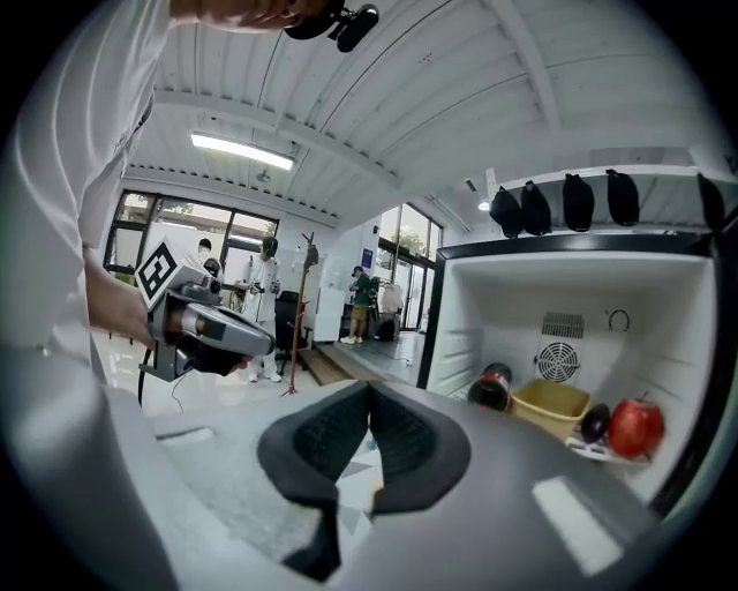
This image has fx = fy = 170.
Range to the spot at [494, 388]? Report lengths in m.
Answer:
0.20 metres.
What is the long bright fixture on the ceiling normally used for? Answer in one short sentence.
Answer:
It is used to light the room.
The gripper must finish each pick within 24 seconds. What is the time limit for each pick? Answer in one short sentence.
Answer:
Each pick must be finished within 24 seconds.
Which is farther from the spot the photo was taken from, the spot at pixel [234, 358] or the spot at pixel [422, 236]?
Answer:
The spot at pixel [422, 236].
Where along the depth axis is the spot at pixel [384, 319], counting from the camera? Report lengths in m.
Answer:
4.00 metres.
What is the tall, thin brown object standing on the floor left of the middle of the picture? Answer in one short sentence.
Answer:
It looks like a coat stand.
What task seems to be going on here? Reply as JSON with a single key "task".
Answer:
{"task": "using hand-held grippers to put items into or take items out of an open compartment"}
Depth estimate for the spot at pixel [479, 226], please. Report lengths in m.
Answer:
6.05 metres.
